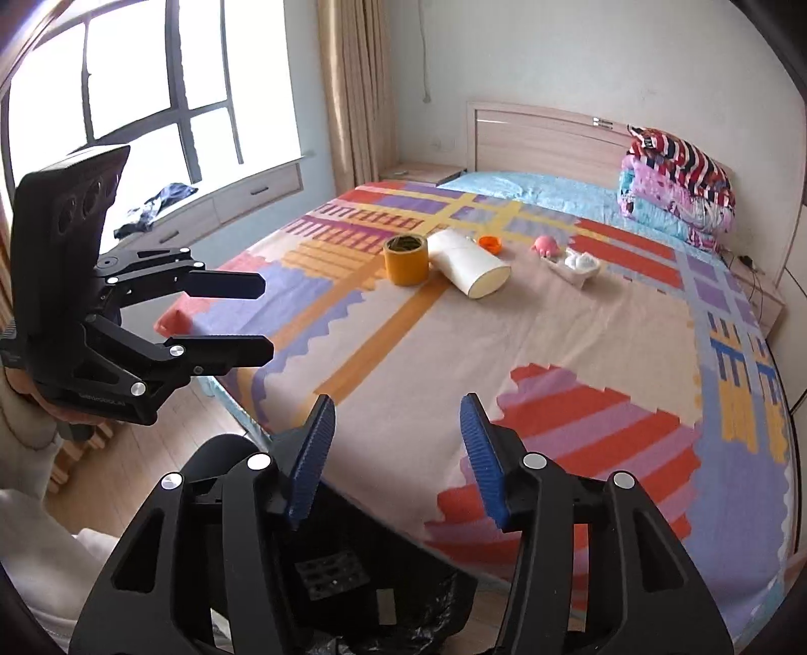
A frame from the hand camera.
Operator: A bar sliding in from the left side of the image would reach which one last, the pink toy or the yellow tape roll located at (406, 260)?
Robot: The pink toy
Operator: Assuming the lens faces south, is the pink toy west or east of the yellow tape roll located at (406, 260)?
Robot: West
